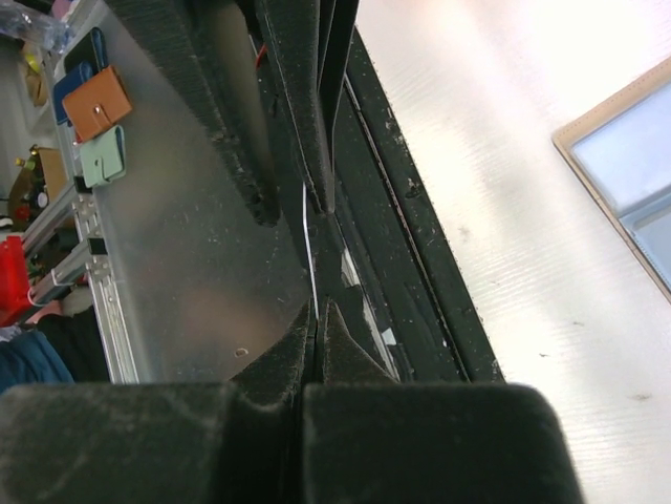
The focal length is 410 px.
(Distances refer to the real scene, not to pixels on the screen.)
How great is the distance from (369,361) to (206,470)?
0.191 feet

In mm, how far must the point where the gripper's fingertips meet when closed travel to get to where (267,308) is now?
349

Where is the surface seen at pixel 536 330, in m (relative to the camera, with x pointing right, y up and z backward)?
(0.156, -0.060, -0.323)

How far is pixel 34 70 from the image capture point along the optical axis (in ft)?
7.300

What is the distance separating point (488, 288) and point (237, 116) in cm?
28.5

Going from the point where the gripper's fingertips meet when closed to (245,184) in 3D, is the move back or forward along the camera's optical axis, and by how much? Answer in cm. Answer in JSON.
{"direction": "back", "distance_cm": 2.8}

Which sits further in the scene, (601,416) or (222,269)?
(222,269)

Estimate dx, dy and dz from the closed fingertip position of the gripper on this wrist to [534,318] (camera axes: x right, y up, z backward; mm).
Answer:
(161, -31, -174)

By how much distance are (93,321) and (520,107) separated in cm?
96.3

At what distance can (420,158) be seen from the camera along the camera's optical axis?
1.227ft

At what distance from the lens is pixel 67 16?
743 millimetres

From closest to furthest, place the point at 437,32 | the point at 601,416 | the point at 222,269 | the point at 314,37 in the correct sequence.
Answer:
the point at 314,37, the point at 601,416, the point at 437,32, the point at 222,269

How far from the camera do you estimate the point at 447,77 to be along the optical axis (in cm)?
35.9

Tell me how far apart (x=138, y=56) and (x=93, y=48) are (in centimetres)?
11.3

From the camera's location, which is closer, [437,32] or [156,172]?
[437,32]

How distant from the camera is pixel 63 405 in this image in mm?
33

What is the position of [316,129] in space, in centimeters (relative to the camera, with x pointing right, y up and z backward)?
(-0.6, 3.4, -11.2)

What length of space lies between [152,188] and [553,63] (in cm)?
53.8

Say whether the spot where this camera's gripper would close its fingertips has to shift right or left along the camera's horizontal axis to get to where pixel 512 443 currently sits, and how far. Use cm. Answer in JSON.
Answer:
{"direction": "right", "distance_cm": 1.9}

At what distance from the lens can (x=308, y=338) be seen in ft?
0.343

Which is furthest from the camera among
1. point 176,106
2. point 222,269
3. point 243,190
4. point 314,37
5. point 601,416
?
point 176,106

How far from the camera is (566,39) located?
30.6 centimetres

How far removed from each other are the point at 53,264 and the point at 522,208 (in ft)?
2.788

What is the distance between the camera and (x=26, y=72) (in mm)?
2291

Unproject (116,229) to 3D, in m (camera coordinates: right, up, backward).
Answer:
(-0.366, 0.041, -0.675)

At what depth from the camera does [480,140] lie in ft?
1.129

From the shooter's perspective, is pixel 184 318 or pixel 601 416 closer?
pixel 601 416
